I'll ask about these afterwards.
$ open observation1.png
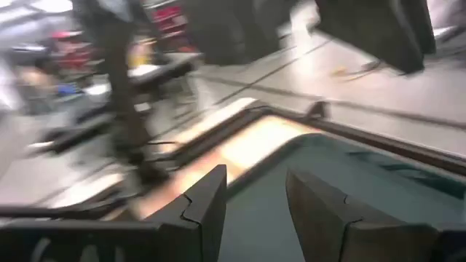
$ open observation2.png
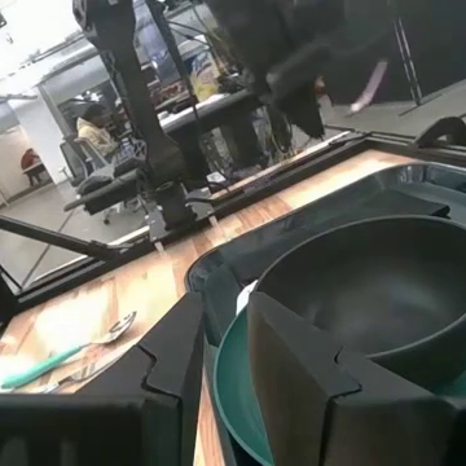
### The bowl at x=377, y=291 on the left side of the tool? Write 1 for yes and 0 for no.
0

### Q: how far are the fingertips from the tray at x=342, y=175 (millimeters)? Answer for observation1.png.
The fingertips are 361 mm from the tray at x=342, y=175.

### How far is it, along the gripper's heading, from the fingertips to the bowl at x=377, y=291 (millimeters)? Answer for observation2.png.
That'd be 195 mm.

